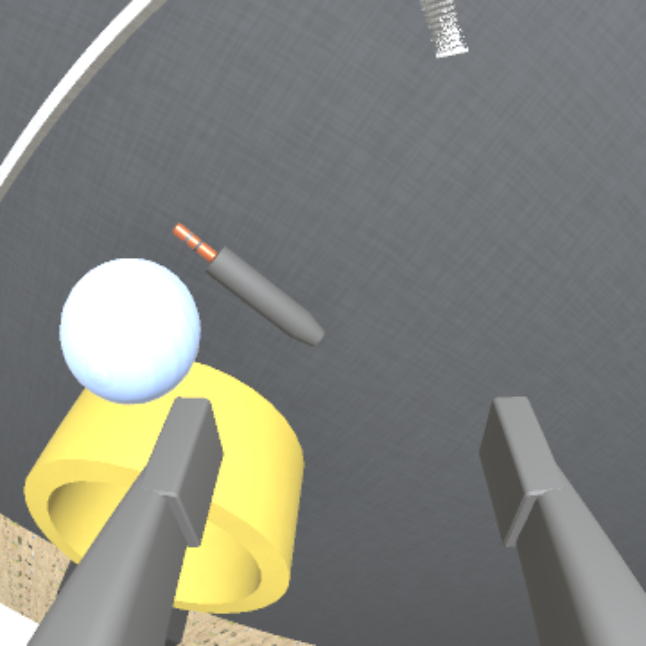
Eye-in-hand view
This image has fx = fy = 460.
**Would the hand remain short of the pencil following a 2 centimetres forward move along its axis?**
yes

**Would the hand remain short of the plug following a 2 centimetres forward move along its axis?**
yes

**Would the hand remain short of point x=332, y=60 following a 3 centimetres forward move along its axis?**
yes

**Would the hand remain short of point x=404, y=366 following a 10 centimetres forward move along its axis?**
no

